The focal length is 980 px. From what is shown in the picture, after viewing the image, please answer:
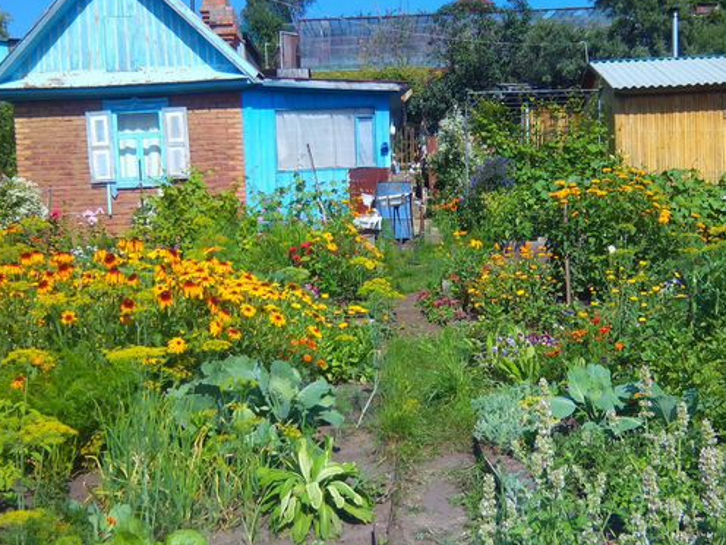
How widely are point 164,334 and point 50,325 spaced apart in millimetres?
727

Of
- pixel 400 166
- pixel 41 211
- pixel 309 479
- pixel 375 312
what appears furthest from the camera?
pixel 400 166

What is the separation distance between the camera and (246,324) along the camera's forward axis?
245 inches

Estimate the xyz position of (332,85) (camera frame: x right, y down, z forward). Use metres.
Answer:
(-0.50, -3.12, 16.46)

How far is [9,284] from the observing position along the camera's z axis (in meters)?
5.90

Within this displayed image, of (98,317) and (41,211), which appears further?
(41,211)

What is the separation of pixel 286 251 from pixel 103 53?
22.6 feet

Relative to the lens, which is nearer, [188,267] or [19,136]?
[188,267]

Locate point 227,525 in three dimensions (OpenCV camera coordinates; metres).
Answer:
(-0.67, 1.24, 4.84)

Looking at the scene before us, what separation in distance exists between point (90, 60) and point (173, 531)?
42.1 feet

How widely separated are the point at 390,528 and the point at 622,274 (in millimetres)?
4188

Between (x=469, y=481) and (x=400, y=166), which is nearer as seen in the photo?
(x=469, y=481)

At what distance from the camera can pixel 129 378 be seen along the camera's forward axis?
5267mm

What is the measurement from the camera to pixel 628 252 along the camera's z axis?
8.75 m

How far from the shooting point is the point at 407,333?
884cm

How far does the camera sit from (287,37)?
21096 millimetres

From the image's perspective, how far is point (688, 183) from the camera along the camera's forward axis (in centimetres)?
1290

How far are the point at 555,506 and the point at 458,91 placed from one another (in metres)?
26.0

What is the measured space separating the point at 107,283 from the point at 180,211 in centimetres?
751

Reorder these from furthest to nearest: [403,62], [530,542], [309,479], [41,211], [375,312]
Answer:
[403,62], [41,211], [375,312], [309,479], [530,542]

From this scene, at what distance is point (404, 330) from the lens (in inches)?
353

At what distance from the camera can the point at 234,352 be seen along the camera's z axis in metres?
6.07

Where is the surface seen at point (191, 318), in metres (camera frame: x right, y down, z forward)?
(-1.05, 0.28, 6.03)
